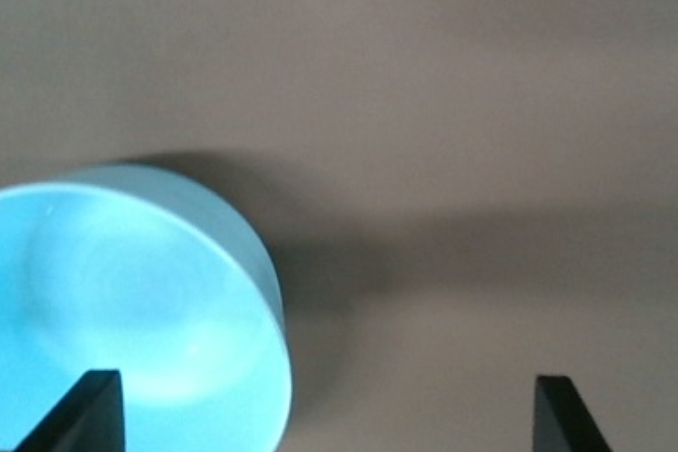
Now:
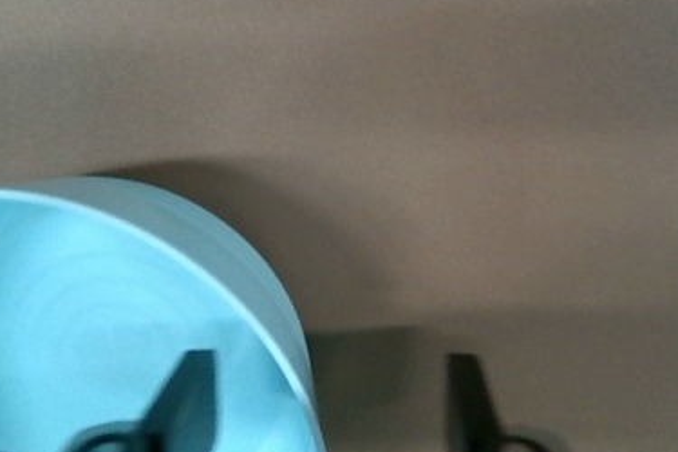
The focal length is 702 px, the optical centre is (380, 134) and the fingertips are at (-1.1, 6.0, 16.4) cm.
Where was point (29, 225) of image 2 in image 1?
[74, 200]
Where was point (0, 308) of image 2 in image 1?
[58, 256]
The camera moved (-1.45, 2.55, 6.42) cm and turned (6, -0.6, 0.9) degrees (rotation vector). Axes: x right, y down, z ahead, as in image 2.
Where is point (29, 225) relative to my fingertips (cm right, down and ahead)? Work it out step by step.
Same point in image 1: (74, 200)
Lens distortion: small
Without the rotation = (74, 200) rotated by (-6, 0.6, -0.9) degrees = (80, 280)
Shift in y = 280 - 225 = 55 px
Pixels from centre = 280 - 134 = 146 px
Depth = (focal length * move down - pixels from centre * move ahead) / shift = (702 * 2.55 - 146 * 6.42) / 55 = (1790.1 - 937.32) / 55 = 852.78 / 55 = 15.5 cm
Right of the camera = (x - centre x) * depth / focal length = (29 - 380) * 15.5 / 702 = -7.8 cm
Down from the camera = (y - centre y) * depth / focal length = (225 - 134) * 15.5 / 702 = 2.0 cm
Offset = (right, down, depth) - fingertips = (-7.8, 2.0, 15.5) - (-1.1, 6.0, 16.4) = (-6.7, -4.0, -0.9) cm
Between the fingers? no
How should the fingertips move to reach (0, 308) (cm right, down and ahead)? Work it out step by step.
Same point in image 1: (58, 256)
Lens distortion: small
Without the rotation = (58, 256) rotated by (-6, 0.6, -0.9) degrees = (62, 338)
Shift in x = 62 - 0 = 62 px
Pixels from centre = 62 - 380 = -318 px
Depth = (focal length * move right - pixels from centre * move ahead) / shift = (702 * (-1.45) - (-318) * 6.42) / 62 = (-1017.9 - (-2041.56)) / 62 = 1023.66 / 62 = 16.5 cm
Right of the camera = (x - centre x) * depth / focal length = (0 - 380) * 16.5 / 702 = -8.9 cm
Down from the camera = (y - centre y) * depth / focal length = (308 - 134) * 16.5 / 702 = 4.1 cm
Offset = (right, down, depth) - fingertips = (-8.9, 4.1, 16.5) - (-1.1, 6.0, 16.4) = (-7.8, -1.9, 0.1) cm
Between the fingers? no
